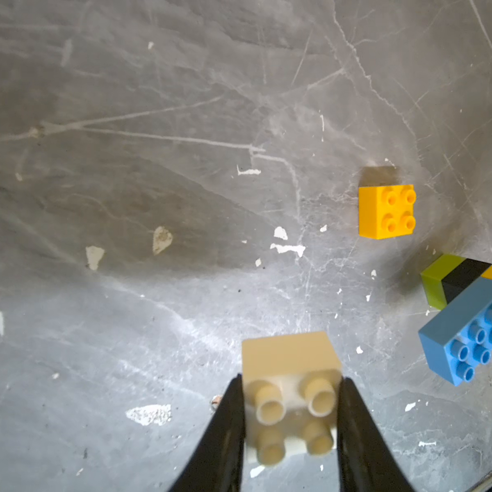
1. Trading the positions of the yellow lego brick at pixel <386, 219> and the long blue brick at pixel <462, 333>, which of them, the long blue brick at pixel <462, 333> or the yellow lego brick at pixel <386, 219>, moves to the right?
the yellow lego brick
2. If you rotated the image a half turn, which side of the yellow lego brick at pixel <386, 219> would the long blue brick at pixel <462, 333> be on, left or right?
left
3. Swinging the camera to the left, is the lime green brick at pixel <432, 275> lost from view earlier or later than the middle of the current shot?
earlier
